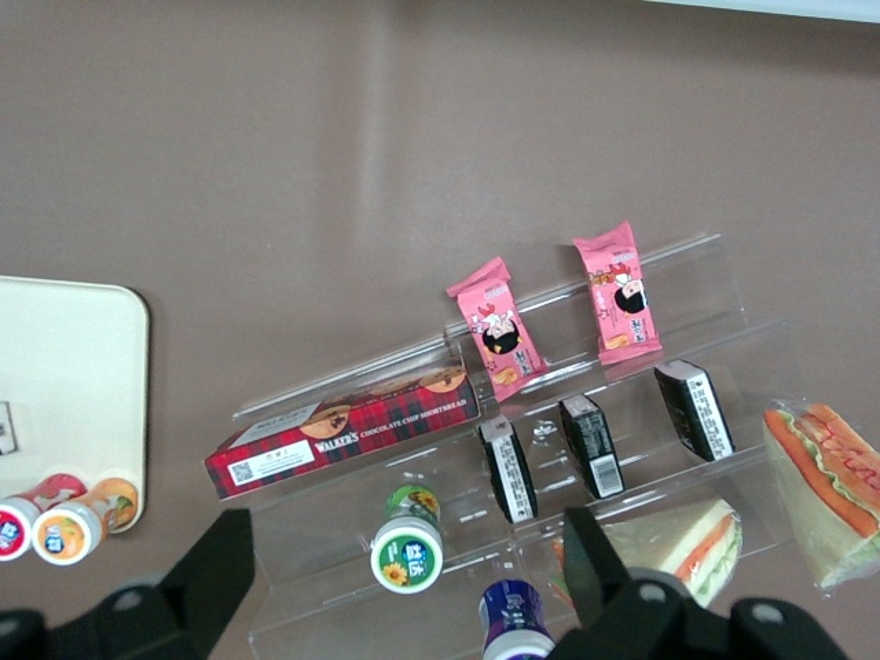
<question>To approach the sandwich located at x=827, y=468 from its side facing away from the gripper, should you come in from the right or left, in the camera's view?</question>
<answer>right</answer>
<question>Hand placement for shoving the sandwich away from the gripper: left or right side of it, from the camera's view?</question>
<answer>left</answer>
